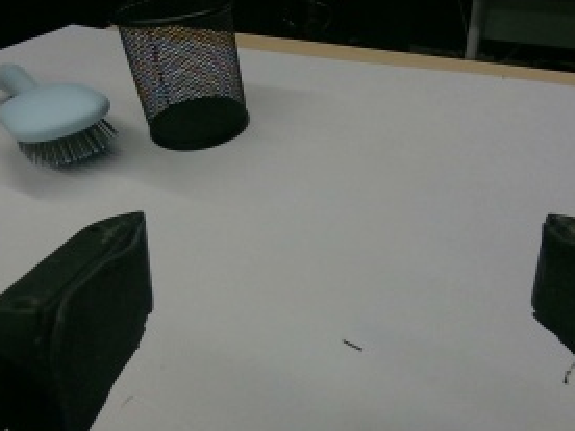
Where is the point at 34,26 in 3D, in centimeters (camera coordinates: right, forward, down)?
(-70.2, 125.8, -52.7)

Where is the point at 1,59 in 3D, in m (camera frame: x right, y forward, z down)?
(-0.353, 0.560, -0.193)

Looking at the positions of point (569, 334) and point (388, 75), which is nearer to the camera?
point (569, 334)

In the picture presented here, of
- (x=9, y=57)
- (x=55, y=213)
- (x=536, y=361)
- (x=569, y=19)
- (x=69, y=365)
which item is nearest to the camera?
(x=69, y=365)

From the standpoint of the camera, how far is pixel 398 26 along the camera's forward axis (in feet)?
5.432

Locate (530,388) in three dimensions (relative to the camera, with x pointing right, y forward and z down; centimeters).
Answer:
(9.8, 18.0, 7.0)

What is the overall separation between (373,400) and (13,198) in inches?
11.05

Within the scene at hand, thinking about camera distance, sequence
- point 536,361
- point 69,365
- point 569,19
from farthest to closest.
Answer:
point 569,19 → point 536,361 → point 69,365

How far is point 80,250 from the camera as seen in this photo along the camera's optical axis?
7.5 cm

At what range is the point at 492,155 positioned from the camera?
1.016ft

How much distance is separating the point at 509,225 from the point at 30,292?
25.0cm

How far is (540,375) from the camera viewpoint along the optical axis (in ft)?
0.603

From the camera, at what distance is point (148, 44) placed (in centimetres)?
30.3

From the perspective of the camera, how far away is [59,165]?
348mm

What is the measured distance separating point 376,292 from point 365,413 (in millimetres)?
63

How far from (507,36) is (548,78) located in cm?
127.0

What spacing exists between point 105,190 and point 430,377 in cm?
24.5

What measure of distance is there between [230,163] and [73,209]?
4.33 inches

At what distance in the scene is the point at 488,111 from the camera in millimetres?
358

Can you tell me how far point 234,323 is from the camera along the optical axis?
8.69 inches

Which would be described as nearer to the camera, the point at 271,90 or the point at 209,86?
the point at 209,86

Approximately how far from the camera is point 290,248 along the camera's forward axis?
0.257 metres

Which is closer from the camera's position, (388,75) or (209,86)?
(209,86)
